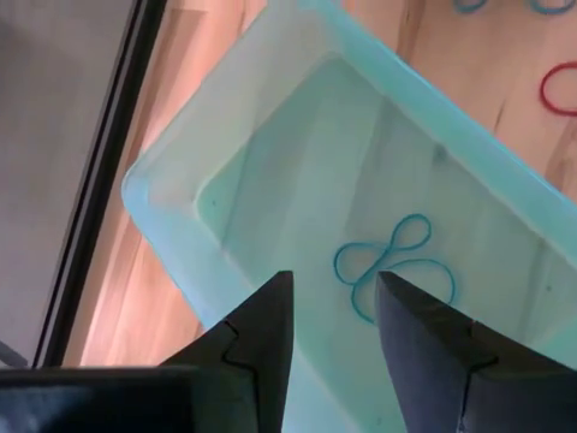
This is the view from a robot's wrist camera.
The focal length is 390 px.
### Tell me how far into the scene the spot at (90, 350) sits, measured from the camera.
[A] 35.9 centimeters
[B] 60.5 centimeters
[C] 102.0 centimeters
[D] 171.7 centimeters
[A] 35.9 centimeters

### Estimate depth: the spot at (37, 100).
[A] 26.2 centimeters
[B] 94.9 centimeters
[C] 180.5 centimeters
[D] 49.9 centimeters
[C] 180.5 centimeters

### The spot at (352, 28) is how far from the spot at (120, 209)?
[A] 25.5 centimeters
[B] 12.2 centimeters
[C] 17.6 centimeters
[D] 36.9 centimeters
[A] 25.5 centimeters

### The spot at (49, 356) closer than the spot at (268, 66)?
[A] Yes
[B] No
[B] No

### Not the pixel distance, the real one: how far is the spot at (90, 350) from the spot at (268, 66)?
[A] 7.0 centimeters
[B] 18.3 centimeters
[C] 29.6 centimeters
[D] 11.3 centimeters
[C] 29.6 centimeters

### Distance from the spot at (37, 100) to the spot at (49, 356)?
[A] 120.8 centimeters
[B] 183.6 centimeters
[B] 183.6 centimeters

